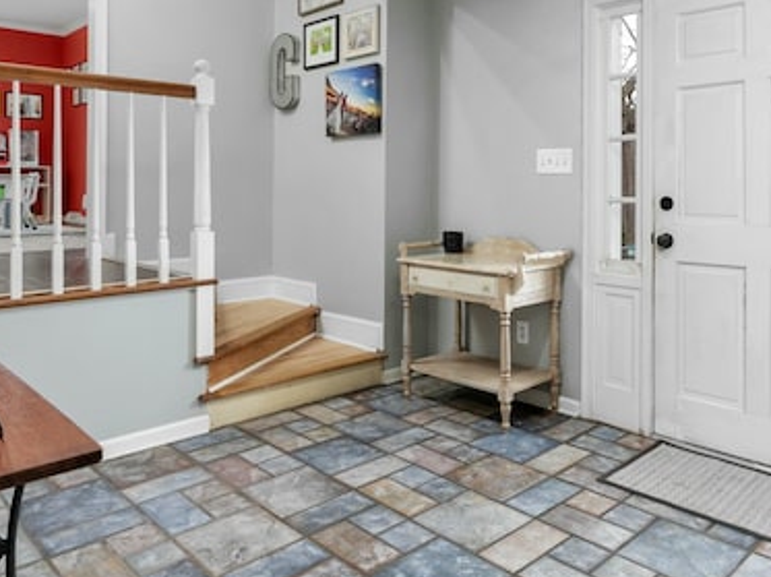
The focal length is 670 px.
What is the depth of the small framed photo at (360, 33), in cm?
400.4
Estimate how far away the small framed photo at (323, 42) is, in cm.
430.9
